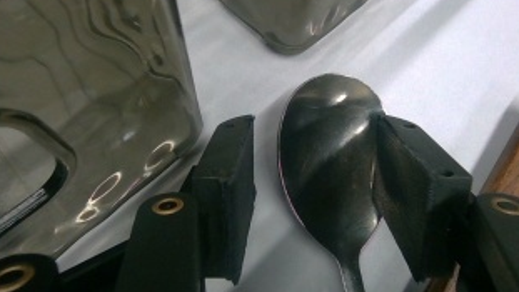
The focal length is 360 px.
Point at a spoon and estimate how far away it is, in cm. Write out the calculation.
Position in the image: (327, 127)
Edge pixels: (288, 195), (371, 199)
Size in the image = √((371 - 288)² + (199 - 195)²) = 83 px
Actual size ≈ 2.3 cm
Distance from the camera = focal length × actual size / size in the image = 360 × 2.3 / 83 = 10.0 cm
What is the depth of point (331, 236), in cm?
10.0
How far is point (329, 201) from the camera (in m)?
0.091
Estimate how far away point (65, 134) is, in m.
0.065
